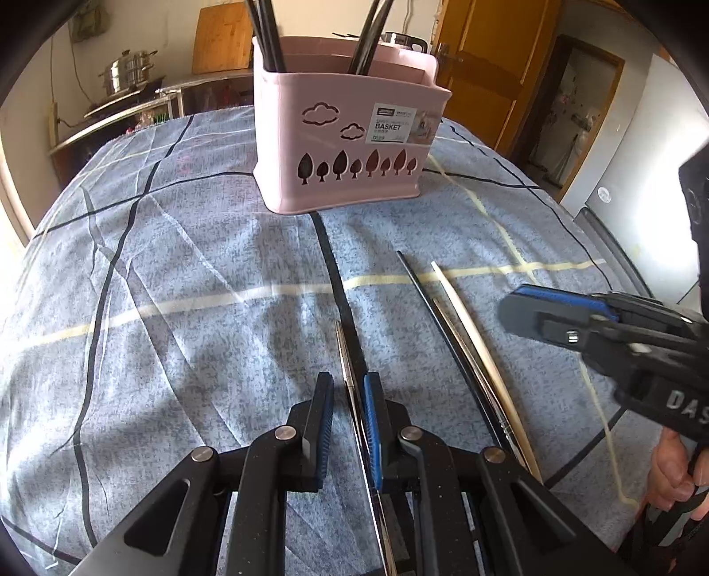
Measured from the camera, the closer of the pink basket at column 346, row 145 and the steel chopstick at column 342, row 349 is the steel chopstick.
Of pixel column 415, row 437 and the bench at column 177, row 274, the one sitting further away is the bench at column 177, row 274.
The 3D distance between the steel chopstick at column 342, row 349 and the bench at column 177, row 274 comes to 115 millimetres.
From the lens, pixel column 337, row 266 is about 170 millimetres away.
